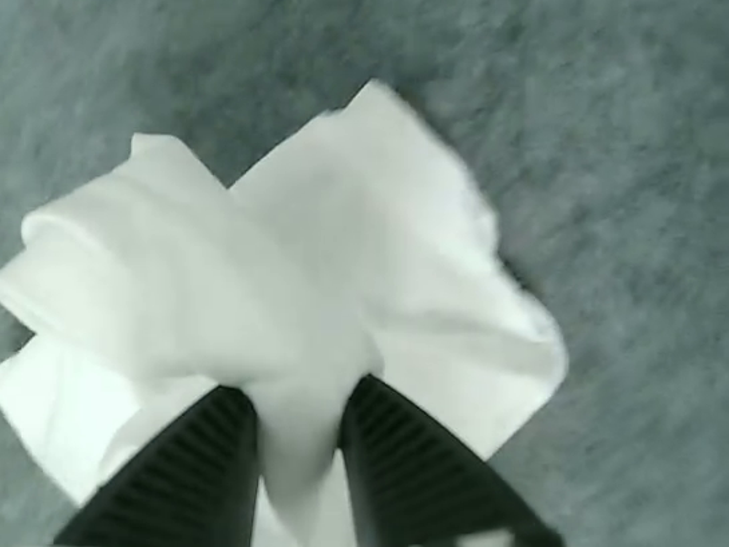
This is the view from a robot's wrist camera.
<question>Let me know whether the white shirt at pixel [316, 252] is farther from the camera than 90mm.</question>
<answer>yes</answer>
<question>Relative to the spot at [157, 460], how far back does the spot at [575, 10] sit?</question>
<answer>104mm</answer>
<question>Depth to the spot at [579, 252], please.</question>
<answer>205mm</answer>
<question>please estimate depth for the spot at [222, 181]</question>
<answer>204mm</answer>
